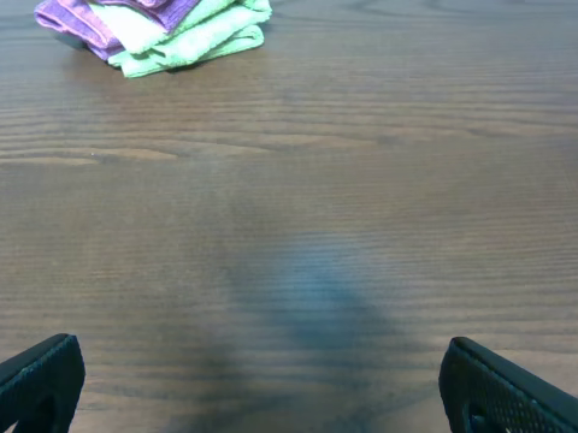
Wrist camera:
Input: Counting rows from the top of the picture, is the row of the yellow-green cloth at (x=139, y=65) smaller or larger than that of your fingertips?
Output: Smaller.
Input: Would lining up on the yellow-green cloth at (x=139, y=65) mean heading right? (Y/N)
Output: N.
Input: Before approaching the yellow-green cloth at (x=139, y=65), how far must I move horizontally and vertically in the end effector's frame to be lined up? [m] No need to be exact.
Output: Left by 0.11 m; up by 0.04 m.
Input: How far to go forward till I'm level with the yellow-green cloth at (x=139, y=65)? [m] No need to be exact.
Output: 0.32 m.
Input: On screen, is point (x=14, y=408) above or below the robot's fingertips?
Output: Below.
